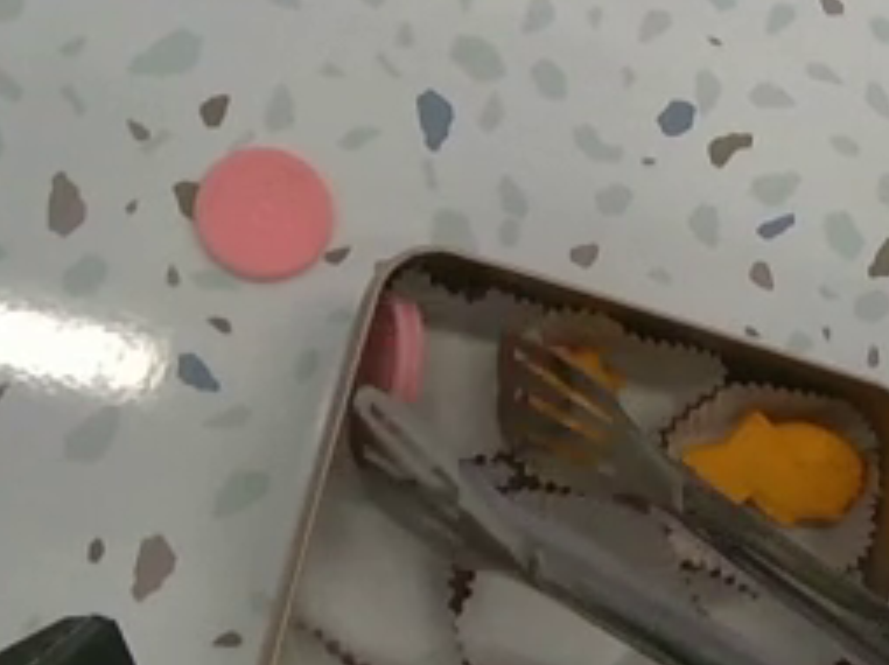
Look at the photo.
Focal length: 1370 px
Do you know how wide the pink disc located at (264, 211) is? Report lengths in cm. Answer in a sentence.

The real-world width of the pink disc located at (264, 211) is close to 5 cm.

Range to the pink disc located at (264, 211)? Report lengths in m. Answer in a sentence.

The range from the camera to the pink disc located at (264, 211) is 0.45 m.

